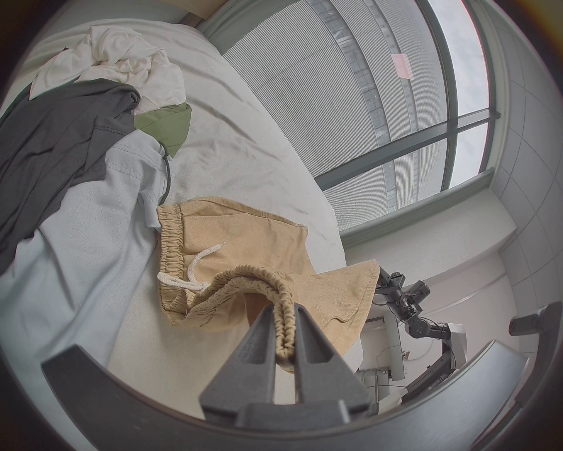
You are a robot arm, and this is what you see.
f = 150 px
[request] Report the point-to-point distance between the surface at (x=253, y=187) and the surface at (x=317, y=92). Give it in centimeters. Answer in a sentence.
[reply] It comes to 103.0cm.
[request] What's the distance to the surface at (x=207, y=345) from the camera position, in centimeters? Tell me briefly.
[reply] 15.8cm or so.
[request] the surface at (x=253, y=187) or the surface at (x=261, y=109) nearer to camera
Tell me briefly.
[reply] Going with the surface at (x=253, y=187).
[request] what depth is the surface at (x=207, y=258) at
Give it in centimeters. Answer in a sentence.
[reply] Its depth is about 19.1cm.
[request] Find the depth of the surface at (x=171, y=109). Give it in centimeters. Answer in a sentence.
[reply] It's roughly 18.7cm from the lens.
